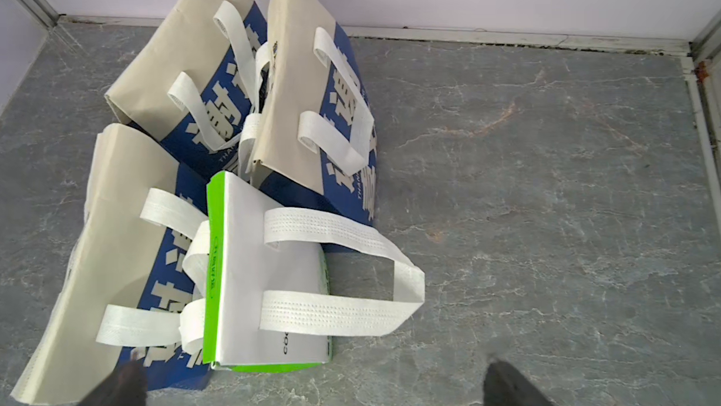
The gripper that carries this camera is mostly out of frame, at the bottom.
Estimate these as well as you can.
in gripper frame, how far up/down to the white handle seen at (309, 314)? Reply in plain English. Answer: Shift 0.12 meters down.
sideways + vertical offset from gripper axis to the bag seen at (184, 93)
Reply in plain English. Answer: Shift 0.13 meters to the left and 0.03 meters down.
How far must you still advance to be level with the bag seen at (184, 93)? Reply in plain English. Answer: The bag seen at (184, 93) is 0.33 meters ahead.
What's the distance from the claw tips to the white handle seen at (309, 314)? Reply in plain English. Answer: Around 0.18 meters, I'd say.
